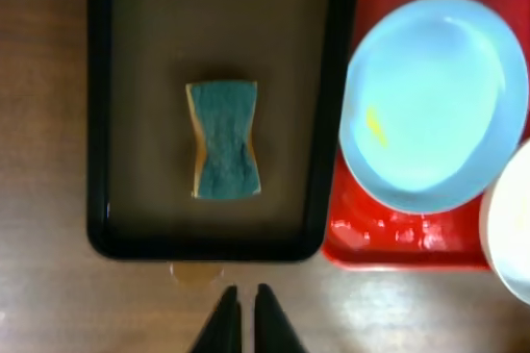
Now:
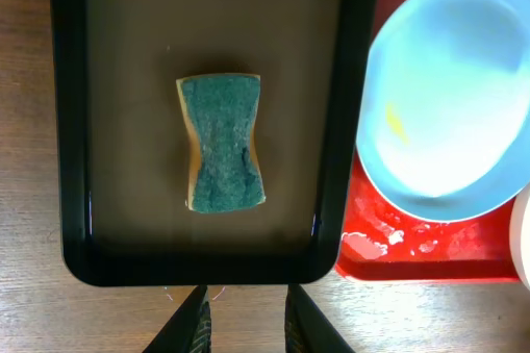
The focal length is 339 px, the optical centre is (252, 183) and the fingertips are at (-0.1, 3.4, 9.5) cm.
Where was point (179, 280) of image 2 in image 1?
[184, 259]
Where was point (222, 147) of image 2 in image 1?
[224, 143]
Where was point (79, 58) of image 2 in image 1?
[105, 66]
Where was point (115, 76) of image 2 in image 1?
[133, 81]
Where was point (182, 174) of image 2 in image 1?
[189, 166]
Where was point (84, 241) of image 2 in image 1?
[103, 223]
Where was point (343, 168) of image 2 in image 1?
[327, 162]
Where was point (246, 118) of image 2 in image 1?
[244, 118]
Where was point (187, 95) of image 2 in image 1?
[195, 98]
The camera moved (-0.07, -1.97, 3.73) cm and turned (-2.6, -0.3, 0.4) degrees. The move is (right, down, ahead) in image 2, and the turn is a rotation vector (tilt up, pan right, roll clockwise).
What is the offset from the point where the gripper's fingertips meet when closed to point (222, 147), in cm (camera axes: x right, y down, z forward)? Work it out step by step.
Same point in image 1: (224, 143)
Lens distortion: small
Without the rotation = (224, 143) rotated by (2.6, 0.3, -0.4) degrees = (225, 128)
Parallax in y = 128 - 147 = -19 px
Pixels from centre = 128 - 183 = -55 px
Depth = (focal length * move down - pixels from centre * move ahead) / parallax = (339 * (-1.97) - (-55) * 3.73) / (-19) = (-667.83 - (-205.15)) / (-19) = -462.68 / (-19) = 24.4 cm
Right of the camera = (x - centre x) * depth / focal length = (222 - 252) * 24.4 / 339 = -2.2 cm
Down from the camera = (y - centre y) * depth / focal length = (147 - 183) * 24.4 / 339 = -2.6 cm
From the fingertips = (right, down, depth) - fingertips = (-2.2, -2.6, 24.4) - (-0.1, 3.4, 9.5) = (-2.1, -6.0, 14.9) cm
Between the fingers? no
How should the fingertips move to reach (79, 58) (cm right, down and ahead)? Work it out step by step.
Same point in image 1: (105, 66)
Lens distortion: small
Without the rotation = (105, 66) rotated by (2.6, 0.3, -0.4) degrees = (104, 50)
Parallax in x = 104 - 79 = 25 px
Pixels from centre = 104 - 252 = -148 px
Depth = (focal length * move right - pixels from centre * move ahead) / parallax = (339 * (-0.07) - (-148) * 3.73) / 25 = (-23.73 - (-552.04)) / 25 = 528.31 / 25 = 21.1 cm
Right of the camera = (x - centre x) * depth / focal length = (79 - 252) * 21.1 / 339 = -10.8 cm
Down from the camera = (y - centre y) * depth / focal length = (58 - 183) * 21.1 / 339 = -7.8 cm
From the fingertips = (right, down, depth) - fingertips = (-10.8, -7.8, 21.1) - (-0.1, 3.4, 9.5) = (-10.7, -11.2, 11.6) cm
Between the fingers? no
